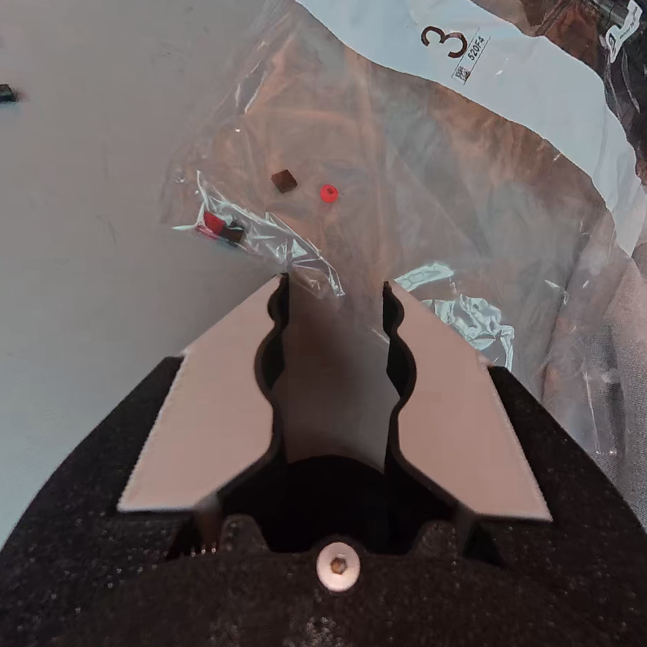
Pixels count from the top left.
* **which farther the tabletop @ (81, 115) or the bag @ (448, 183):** The bag
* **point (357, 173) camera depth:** 17.5 cm
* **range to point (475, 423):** 7.7 cm
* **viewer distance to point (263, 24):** 16.9 cm
